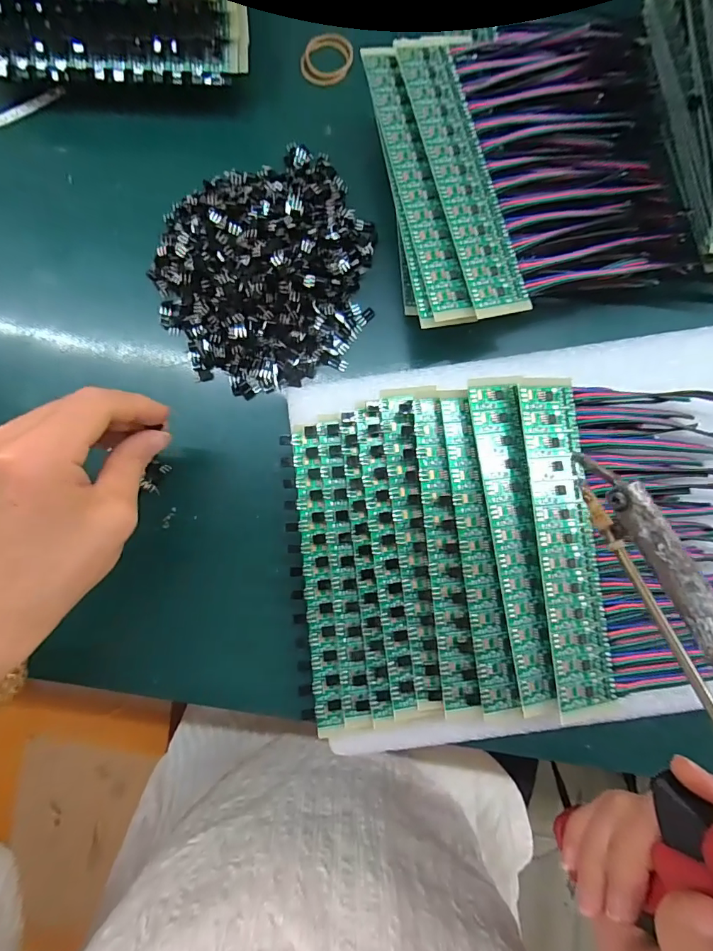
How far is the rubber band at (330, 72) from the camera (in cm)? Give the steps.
Opposite edges: (326, 33), (326, 87)
Actual size ≈ 3.6 cm
Size in pixels = 87 − 33 = 54 px
Focal length ≈ 440 px
Distance from the camera = focal length × actual size / size in pixels = 440 × 3.6 / 54 = 29.3 cm
